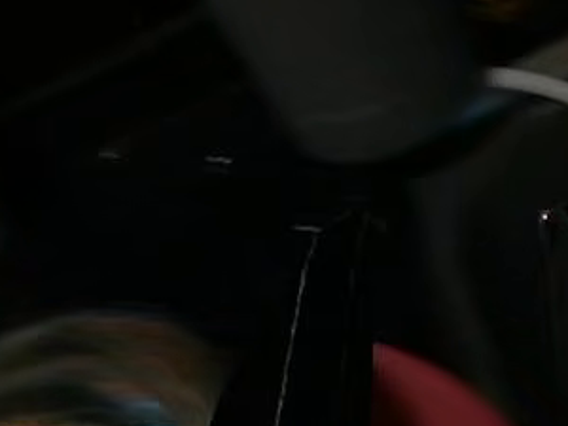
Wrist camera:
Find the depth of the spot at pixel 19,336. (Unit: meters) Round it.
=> 0.25
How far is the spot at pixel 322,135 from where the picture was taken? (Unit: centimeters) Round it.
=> 35
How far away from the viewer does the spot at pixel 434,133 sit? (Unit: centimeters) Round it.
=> 35
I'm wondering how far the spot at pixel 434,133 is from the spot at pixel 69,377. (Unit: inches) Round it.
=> 8
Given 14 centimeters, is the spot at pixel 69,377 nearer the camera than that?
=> No
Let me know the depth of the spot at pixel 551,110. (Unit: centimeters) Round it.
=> 37
